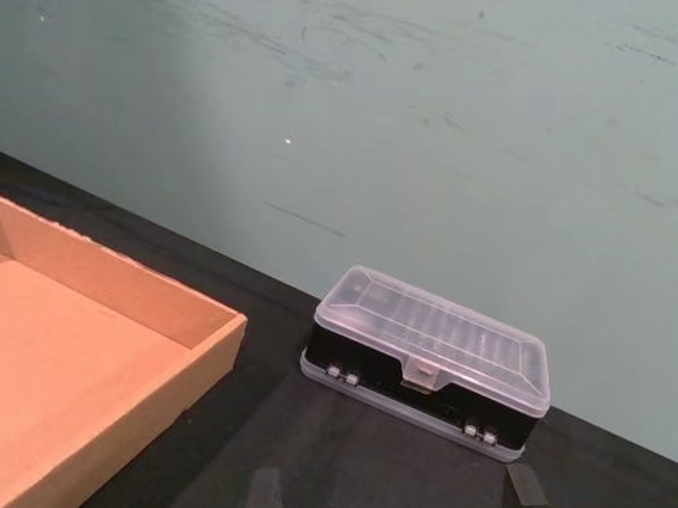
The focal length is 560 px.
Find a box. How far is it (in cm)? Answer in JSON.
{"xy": [419, 357], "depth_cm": 33.6}
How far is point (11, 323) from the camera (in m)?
0.32
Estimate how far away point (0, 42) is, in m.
0.80
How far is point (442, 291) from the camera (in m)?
0.70
